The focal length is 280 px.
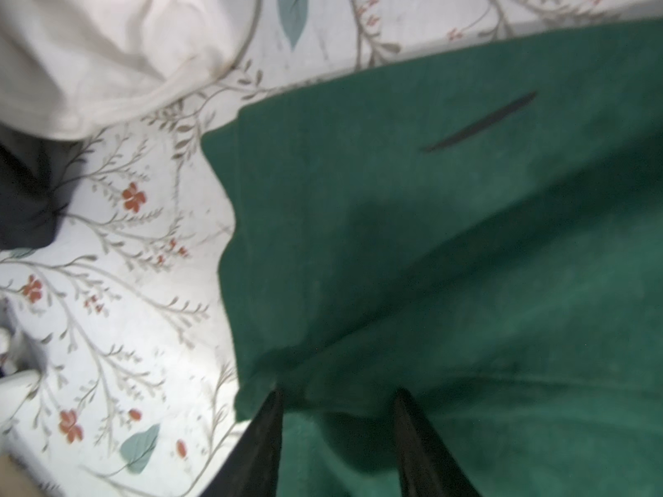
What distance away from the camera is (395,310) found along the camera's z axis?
10.1 cm

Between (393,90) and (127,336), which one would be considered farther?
(127,336)

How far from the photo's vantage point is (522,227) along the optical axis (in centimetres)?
8.8

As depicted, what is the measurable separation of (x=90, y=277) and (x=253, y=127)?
0.389 feet

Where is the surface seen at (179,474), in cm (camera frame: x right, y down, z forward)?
(-7.4, 10.3, 13.7)

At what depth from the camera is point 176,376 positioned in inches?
5.35

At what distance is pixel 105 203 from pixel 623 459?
0.229 meters

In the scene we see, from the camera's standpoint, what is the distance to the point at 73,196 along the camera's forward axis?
0.503 feet

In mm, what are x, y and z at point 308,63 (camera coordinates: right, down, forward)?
(-9, -69, 112)

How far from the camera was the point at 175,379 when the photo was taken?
0.446 ft

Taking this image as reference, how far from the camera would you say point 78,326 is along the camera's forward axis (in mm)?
155

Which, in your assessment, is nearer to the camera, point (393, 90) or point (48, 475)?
point (393, 90)

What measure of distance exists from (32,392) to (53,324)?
1.71 inches

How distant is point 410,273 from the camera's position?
0.332ft

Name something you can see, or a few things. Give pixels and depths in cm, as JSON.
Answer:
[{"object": "hem", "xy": [231, 249], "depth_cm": 12.4}]

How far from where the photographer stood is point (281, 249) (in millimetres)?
115

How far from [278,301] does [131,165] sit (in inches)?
3.95

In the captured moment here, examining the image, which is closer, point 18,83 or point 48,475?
point 18,83
